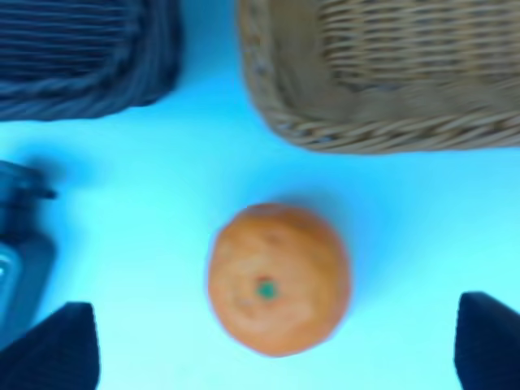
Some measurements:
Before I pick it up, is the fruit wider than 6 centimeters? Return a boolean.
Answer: true
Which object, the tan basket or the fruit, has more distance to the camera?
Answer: tan basket
